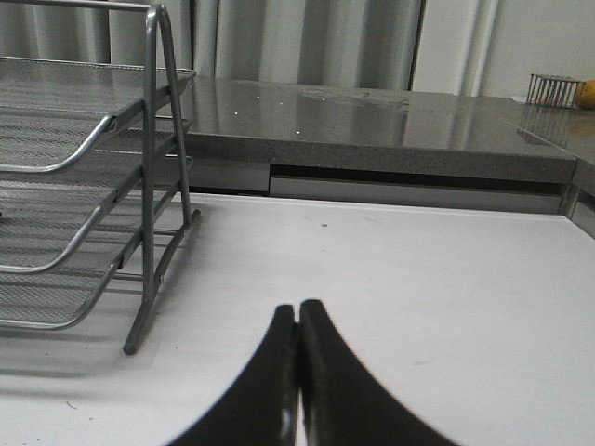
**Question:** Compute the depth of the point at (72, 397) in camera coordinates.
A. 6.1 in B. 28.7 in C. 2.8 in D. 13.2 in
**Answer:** D. 13.2 in

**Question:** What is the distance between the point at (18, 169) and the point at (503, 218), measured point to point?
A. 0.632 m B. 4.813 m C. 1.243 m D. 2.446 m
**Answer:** A. 0.632 m

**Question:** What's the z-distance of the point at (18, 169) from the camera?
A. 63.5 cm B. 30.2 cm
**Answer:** B. 30.2 cm

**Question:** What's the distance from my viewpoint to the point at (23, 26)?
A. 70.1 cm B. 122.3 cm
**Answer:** B. 122.3 cm

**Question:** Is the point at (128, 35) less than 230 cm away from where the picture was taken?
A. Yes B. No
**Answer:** A. Yes

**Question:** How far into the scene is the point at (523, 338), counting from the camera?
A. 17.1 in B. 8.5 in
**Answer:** A. 17.1 in

